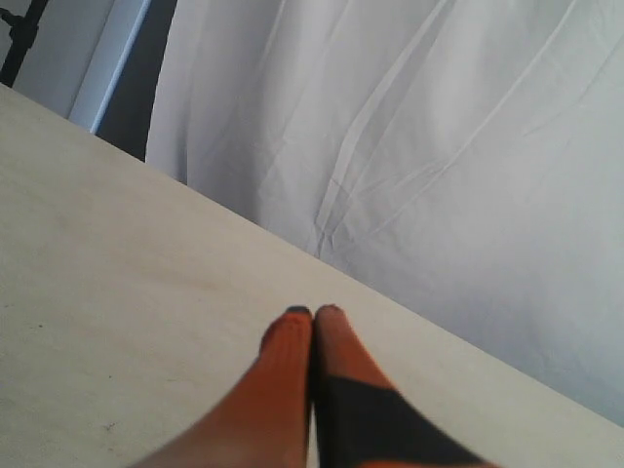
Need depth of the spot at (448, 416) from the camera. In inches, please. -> Roughly 20.6 in.
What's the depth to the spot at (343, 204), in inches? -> About 30.9 in.
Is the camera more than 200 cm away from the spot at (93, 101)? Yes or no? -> no
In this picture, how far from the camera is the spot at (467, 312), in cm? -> It's 83.1 cm away.
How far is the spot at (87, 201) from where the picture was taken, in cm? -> Its depth is about 50.4 cm.
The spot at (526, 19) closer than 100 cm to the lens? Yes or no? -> yes
